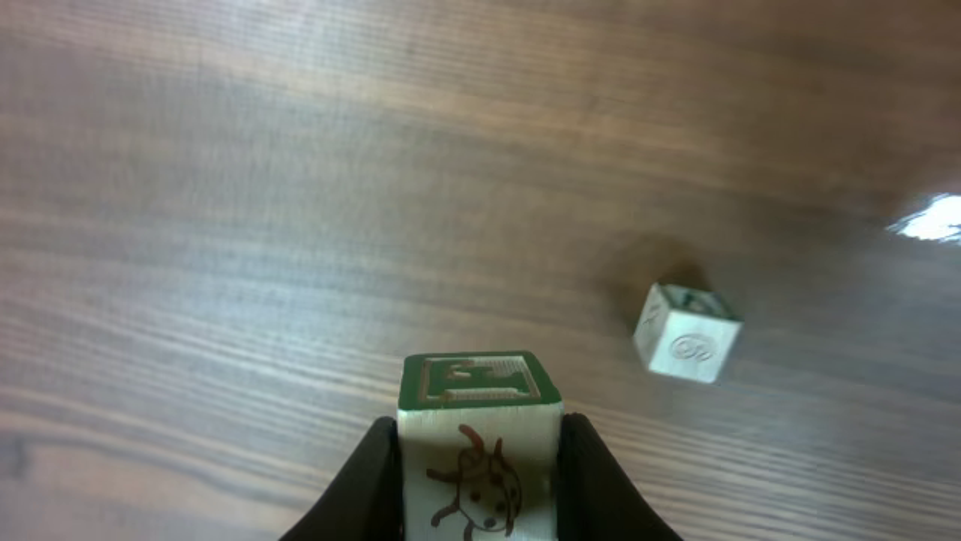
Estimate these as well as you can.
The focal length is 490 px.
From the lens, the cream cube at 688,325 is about 0.195 m away.
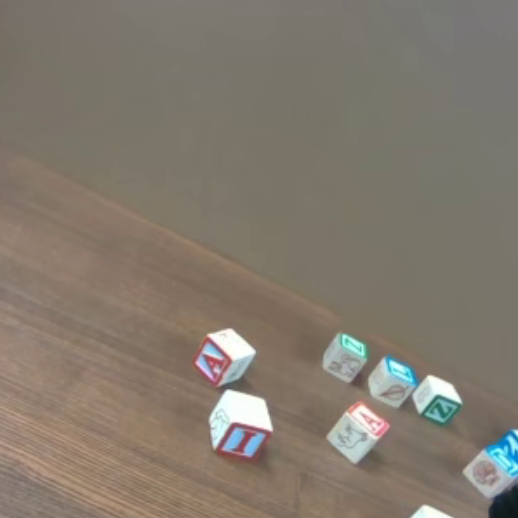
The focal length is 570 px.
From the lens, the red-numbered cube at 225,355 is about 0.413 m away.
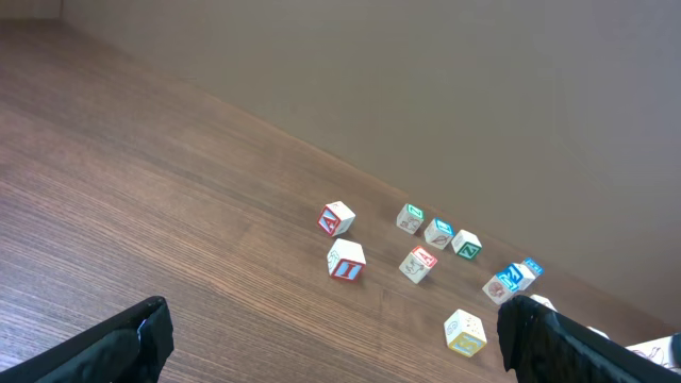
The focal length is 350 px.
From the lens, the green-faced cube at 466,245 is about 0.525 m away.
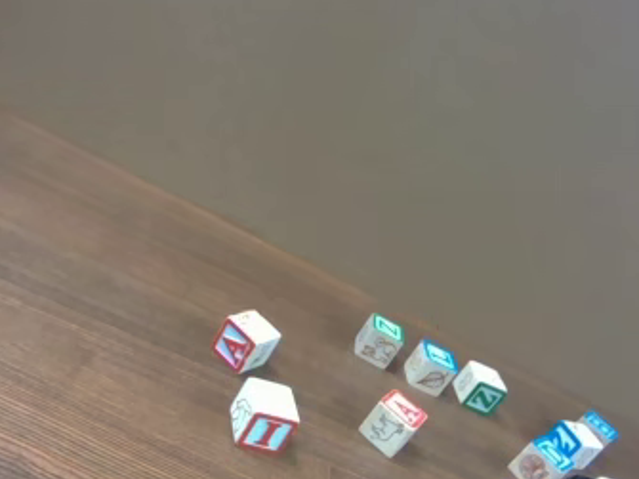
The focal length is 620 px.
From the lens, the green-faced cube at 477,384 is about 0.525 m away.
